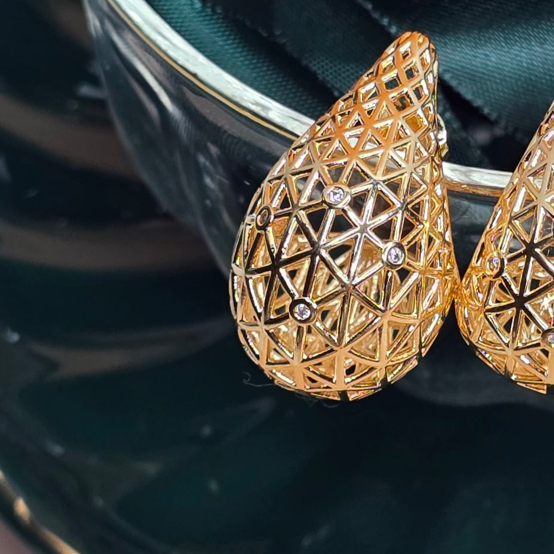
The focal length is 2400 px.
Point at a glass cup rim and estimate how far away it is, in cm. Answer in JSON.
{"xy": [495, 178], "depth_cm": 19.9}
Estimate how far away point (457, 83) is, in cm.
23.0
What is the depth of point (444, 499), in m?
0.229
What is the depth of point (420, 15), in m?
0.237
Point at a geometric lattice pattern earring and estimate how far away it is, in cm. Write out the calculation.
Pixel: (350, 238)
Endpoints: (304, 391), (412, 32)
Span in pixels = sqrt((412 - 304)**2 + (391 - 32)**2) = 375 px
Real span ~ 3.0 cm
Depth = focal length * real span / span in pixels = 2400 * 3.0 / 375 = 19.2 cm
